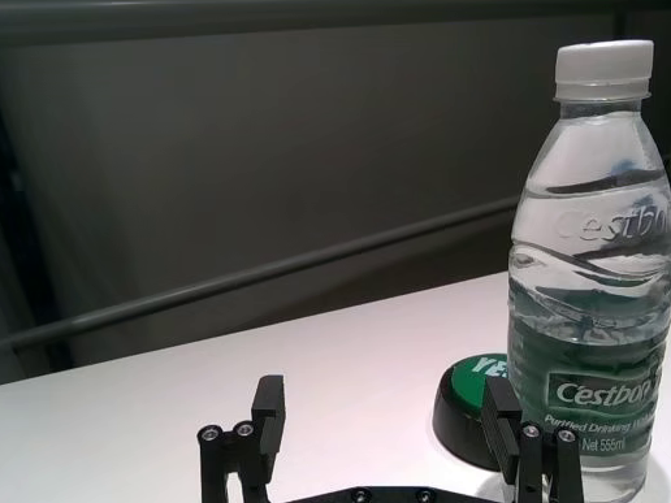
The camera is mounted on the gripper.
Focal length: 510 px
Query: Distance of the spot at pixel (606, 299) from camera < 130 millimetres? (yes/no)
Result: no
Query: Which of the spot at pixel (459, 233) or the spot at pixel (537, 207) is the shorter distance from the camera?
Result: spot at pixel (537, 207)
Query: Depth of the spot at pixel (268, 16) from the viewer? Report lengths in millimeters. Leave out the unit.
Result: 592
Query: Which is farther out, the spot at pixel (579, 128) or the spot at pixel (187, 460)?
Result: spot at pixel (187, 460)
Query: Compute the depth of the spot at pixel (464, 170) in camera coordinates. Report lengths in millimeters. Leave out the unit.
Result: 1055
Query: Q: distance between the spot at pixel (537, 207) and the spot at pixel (464, 170)? Report lengths in millimeters. Leave out the unit.
Result: 896
Query: Quick check: how far is the spot at pixel (579, 128) from the spot at pixel (606, 299)? Report lengths in millimeters. Leave out the unit.
Result: 63
